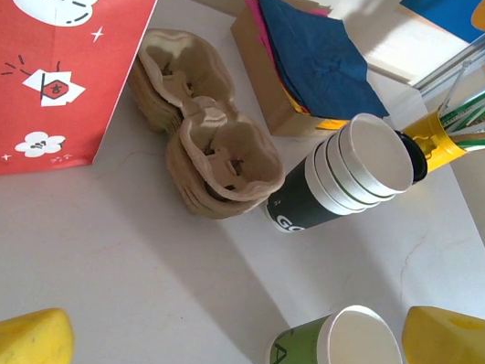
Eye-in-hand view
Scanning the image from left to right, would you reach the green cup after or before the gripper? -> after
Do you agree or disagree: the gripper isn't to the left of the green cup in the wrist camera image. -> disagree
